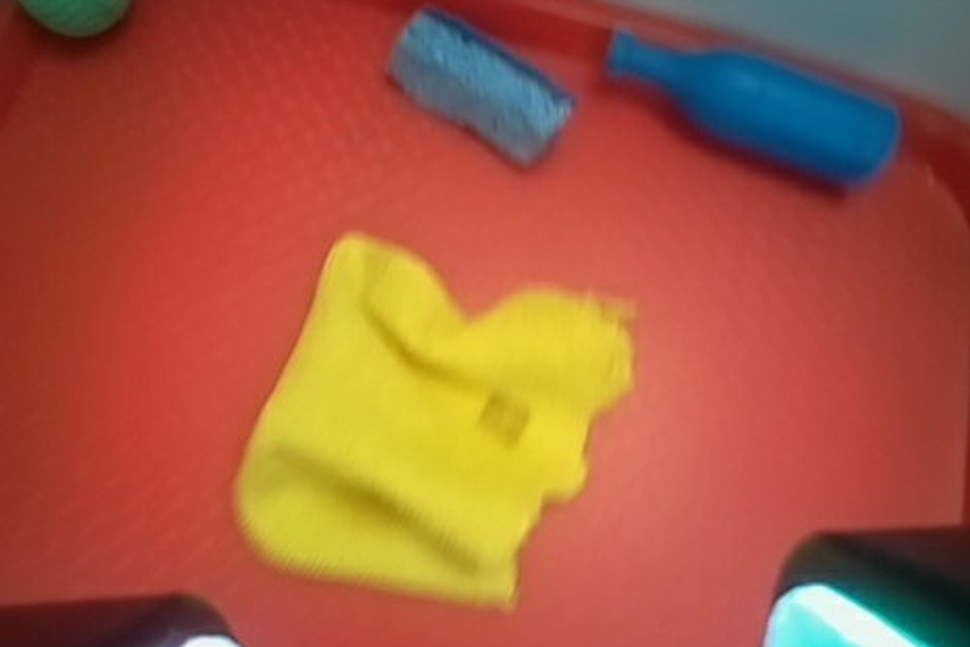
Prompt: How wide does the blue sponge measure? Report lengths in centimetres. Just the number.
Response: 3.3

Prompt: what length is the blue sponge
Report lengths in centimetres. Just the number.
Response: 7.0

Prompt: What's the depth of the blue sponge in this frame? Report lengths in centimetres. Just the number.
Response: 25.5

